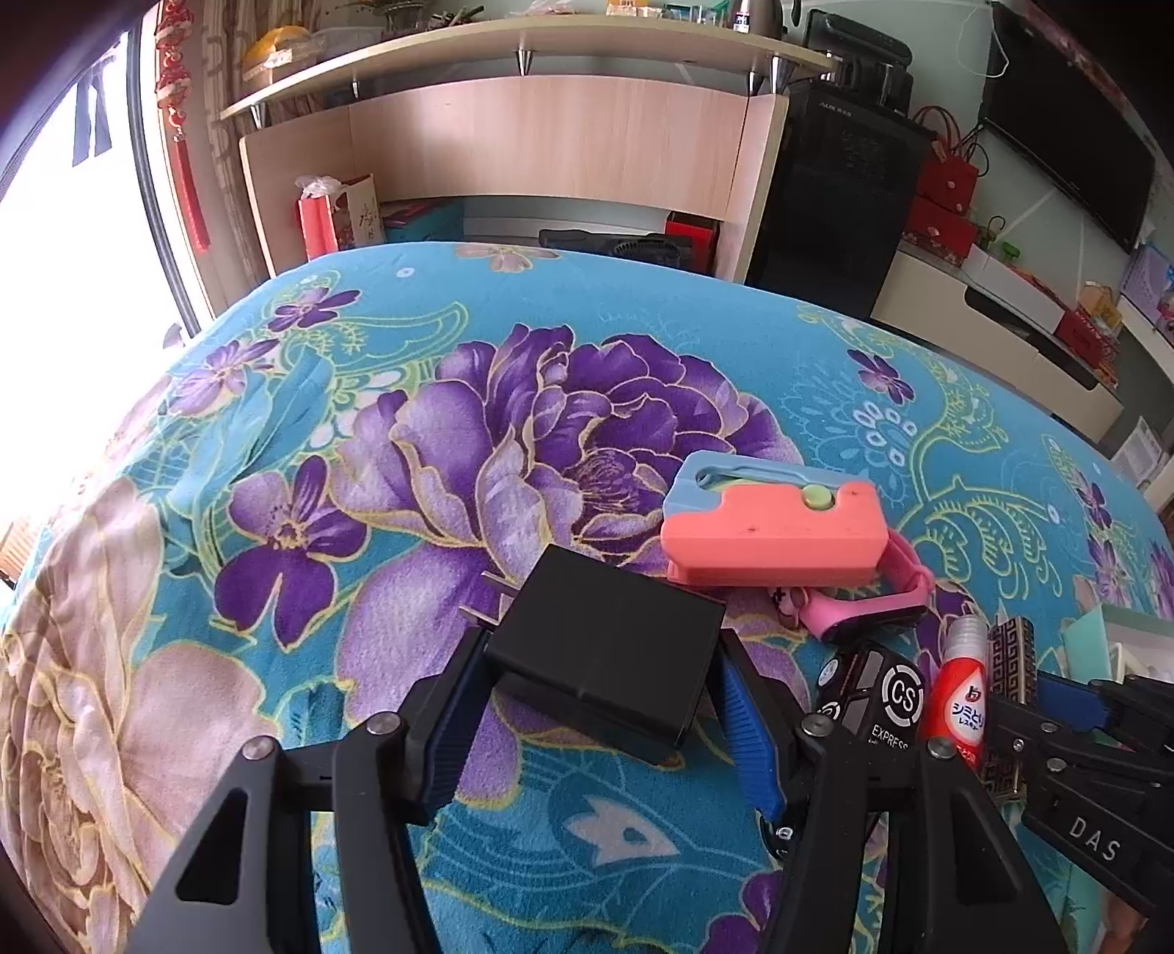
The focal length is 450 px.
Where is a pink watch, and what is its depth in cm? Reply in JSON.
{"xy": [837, 621], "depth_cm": 12.2}
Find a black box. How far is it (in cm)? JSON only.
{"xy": [609, 650], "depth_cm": 10.1}
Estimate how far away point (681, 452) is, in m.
0.18
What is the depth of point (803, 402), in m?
0.20
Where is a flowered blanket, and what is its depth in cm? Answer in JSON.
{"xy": [393, 422], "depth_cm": 17.3}
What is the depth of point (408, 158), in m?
0.97
